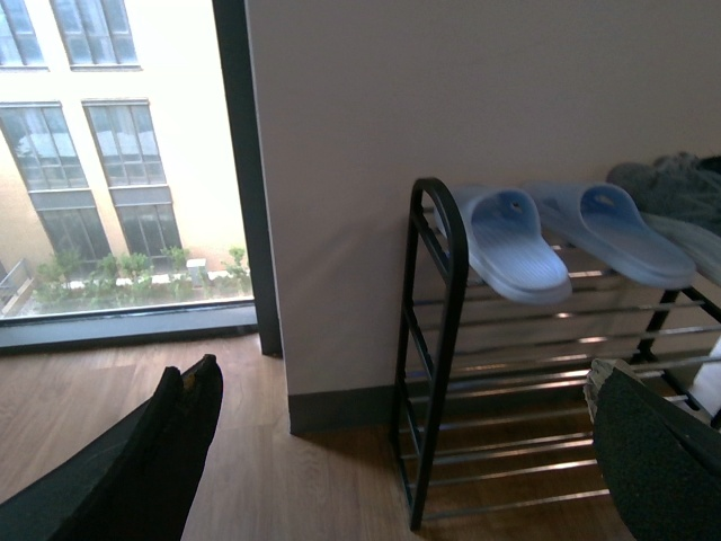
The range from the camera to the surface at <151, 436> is 73 millimeters.
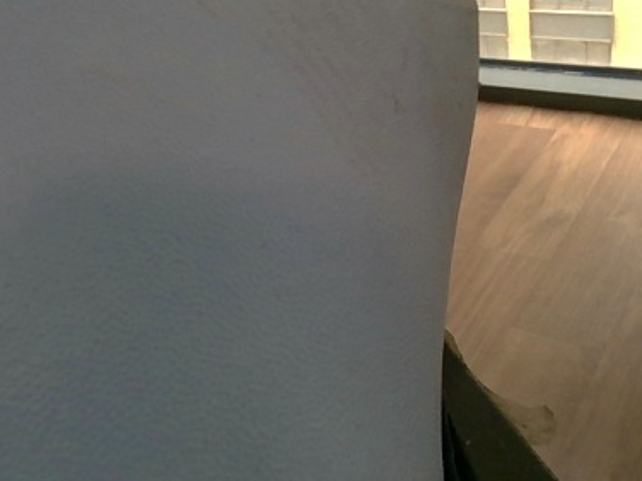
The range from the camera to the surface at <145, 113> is 67 millimeters.
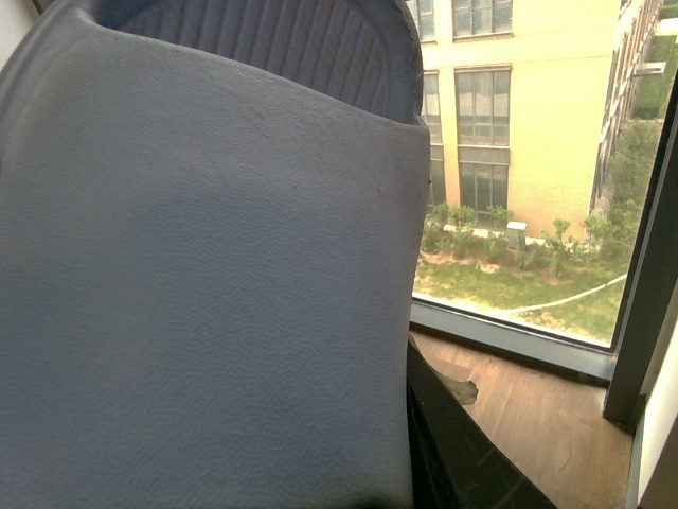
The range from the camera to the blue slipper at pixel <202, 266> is 64 millimeters.
